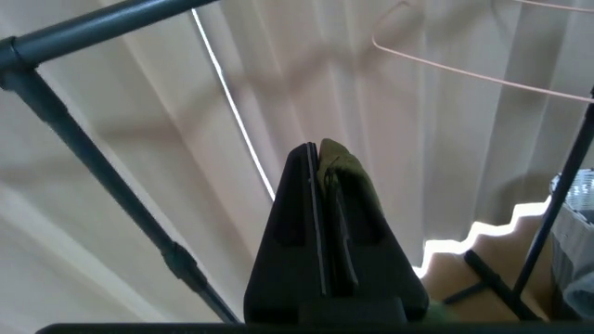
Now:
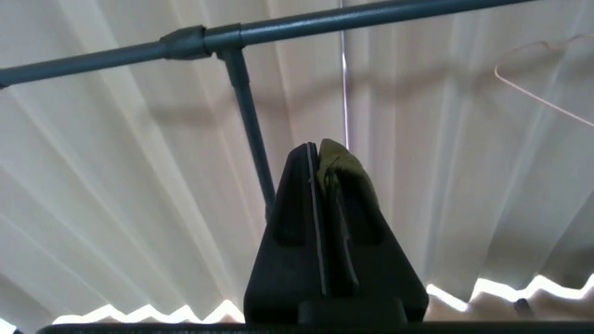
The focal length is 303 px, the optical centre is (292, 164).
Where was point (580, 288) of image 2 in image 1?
[509, 222]
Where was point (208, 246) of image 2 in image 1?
[142, 304]
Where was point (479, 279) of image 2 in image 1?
[427, 242]
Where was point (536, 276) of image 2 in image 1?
[473, 223]
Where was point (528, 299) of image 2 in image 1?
[473, 247]
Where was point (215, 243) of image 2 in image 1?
[149, 298]
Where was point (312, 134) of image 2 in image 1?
[213, 151]
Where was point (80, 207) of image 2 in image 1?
out of view
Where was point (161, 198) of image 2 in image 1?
[62, 270]
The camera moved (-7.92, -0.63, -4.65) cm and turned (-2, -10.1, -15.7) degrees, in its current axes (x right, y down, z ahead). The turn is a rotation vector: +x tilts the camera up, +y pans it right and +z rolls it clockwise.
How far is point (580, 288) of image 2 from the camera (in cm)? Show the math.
Same point in image 1: (509, 222)
Lens distortion: small
With the camera's turn undone = (509, 222) rotated by (2, 10.1, 15.7) degrees = (571, 292)
Disparity in x = 571 - 580 = -9 px, too small to triangulate
Estimated depth ≈ 104.3 cm
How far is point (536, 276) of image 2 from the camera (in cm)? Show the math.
Same point in image 1: (473, 223)
Lens distortion: too large to triangulate
Estimated depth ≈ 101.9 cm
